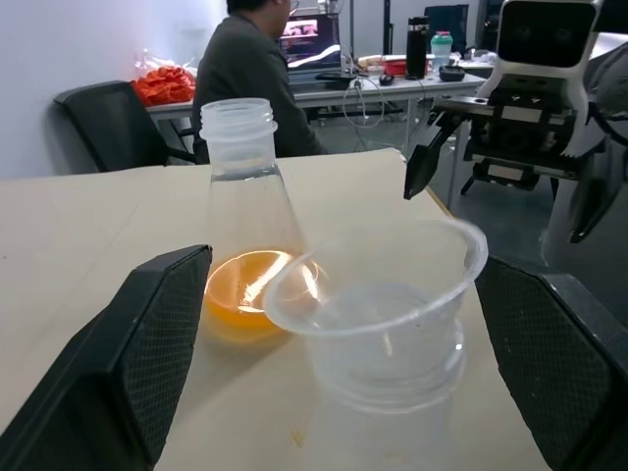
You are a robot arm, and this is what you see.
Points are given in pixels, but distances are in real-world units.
line length the spot at (514, 375) to the spot at (498, 126): 195 mm.
depth at the spot at (80, 137): 897 mm.
farther from camera (the spot at (306, 435) vs the spot at (514, 375)): The spot at (306, 435).
closer to camera (the spot at (499, 278) vs the spot at (498, 126)): The spot at (499, 278).
the spot at (146, 275) distance from the spot at (187, 308): 12 mm.
the spot at (187, 308) distance to camera: 82 mm.
